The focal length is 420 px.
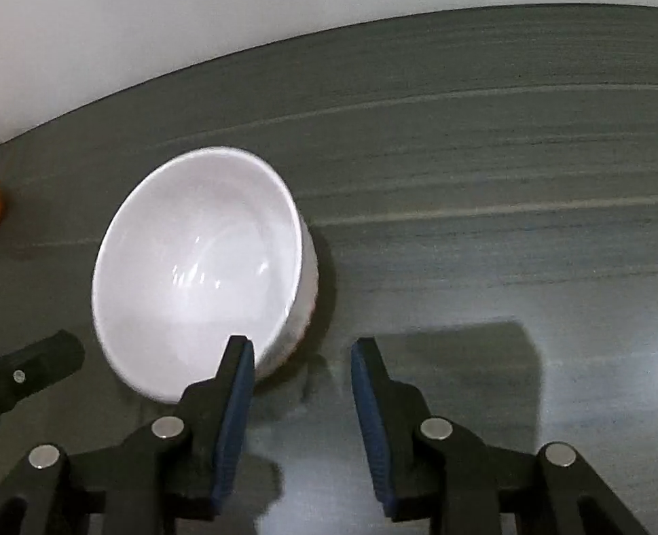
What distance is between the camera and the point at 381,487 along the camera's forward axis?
0.076 metres

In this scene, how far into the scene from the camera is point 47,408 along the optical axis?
250 millimetres

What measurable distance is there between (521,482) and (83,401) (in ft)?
0.888

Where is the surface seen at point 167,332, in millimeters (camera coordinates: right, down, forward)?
(-84, 35, 205)

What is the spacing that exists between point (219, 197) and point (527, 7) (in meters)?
0.233

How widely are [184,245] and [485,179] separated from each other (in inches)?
6.40

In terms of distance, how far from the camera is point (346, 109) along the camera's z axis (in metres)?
0.237

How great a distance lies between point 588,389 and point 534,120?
14.0cm

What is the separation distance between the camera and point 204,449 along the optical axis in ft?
0.248

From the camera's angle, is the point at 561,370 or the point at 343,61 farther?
the point at 343,61

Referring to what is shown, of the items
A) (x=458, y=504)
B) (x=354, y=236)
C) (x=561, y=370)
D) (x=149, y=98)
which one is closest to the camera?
(x=458, y=504)

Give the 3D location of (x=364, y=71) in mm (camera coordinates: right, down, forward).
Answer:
(23, -122, 241)

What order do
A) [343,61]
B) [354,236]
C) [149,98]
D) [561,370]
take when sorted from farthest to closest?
[149,98] > [343,61] > [354,236] > [561,370]

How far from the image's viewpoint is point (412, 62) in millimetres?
231

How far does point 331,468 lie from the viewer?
0.599 feet

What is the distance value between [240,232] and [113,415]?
0.479ft

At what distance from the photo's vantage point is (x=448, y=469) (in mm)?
69

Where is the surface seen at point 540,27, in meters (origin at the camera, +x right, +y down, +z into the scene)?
(0.137, -0.149, 0.209)

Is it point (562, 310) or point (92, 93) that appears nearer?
point (562, 310)

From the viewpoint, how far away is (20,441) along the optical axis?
0.822ft

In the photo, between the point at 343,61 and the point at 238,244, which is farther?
the point at 343,61

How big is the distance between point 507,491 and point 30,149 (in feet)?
1.631

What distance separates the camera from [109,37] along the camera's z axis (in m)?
0.263
